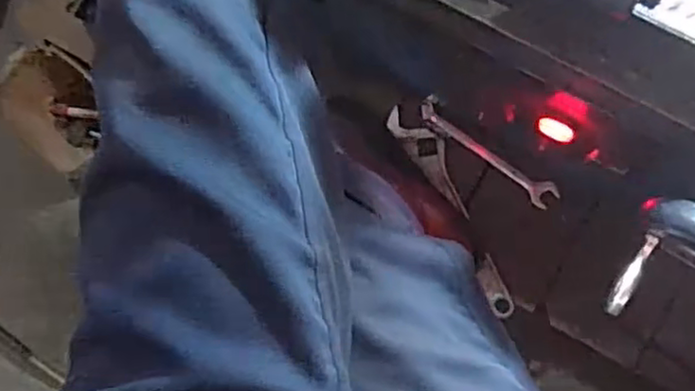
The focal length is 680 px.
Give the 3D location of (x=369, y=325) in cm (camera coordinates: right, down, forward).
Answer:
(1.1, 6.2, 32.4)

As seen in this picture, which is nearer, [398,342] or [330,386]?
[330,386]

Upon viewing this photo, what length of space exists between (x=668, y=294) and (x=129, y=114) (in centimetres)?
73.5

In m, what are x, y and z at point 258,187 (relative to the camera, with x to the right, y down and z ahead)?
(-0.034, -0.003, 0.260)

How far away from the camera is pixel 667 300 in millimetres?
800

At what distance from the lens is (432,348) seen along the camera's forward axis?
0.34 metres

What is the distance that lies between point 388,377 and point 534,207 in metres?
0.56

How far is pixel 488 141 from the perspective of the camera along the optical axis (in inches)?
33.02

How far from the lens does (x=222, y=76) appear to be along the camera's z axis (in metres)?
0.26

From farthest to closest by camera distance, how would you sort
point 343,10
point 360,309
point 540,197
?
point 540,197, point 343,10, point 360,309

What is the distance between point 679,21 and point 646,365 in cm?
62.2

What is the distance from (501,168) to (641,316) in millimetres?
245

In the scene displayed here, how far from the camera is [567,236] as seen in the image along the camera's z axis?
827 mm

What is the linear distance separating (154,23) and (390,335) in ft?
0.59

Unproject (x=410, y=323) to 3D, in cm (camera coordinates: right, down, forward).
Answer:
(3.2, 6.5, 34.0)

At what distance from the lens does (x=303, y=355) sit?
25.9 centimetres

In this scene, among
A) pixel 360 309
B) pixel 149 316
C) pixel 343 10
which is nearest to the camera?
pixel 149 316

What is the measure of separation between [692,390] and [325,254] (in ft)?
2.35

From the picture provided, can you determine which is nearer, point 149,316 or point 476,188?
point 149,316

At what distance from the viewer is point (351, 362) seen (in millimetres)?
316

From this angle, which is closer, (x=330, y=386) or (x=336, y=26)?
(x=330, y=386)

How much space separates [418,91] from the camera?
82.9cm

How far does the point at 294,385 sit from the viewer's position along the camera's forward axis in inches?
10.23
